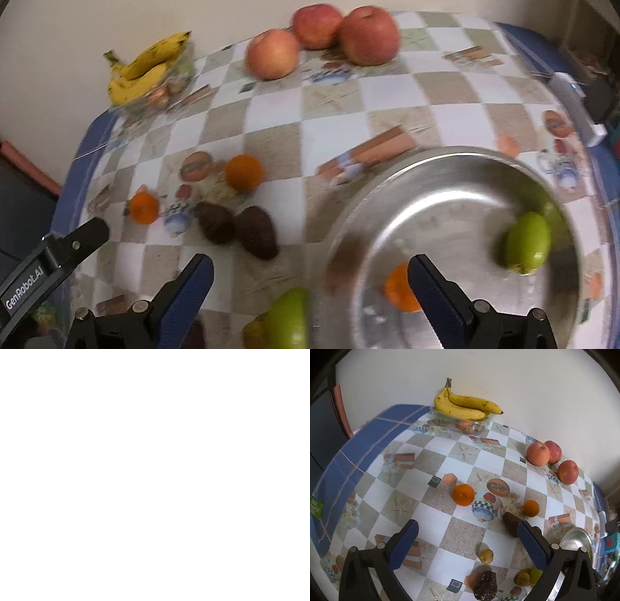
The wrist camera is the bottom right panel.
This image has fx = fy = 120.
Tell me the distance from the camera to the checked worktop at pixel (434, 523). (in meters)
The depth is 0.191 m.

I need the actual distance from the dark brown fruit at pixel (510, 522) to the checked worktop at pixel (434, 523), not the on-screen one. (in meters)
roughly 0.133 m

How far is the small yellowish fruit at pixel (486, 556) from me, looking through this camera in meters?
About 0.157 m from the camera.

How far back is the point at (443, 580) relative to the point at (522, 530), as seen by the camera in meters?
Depth difference is 0.048 m.

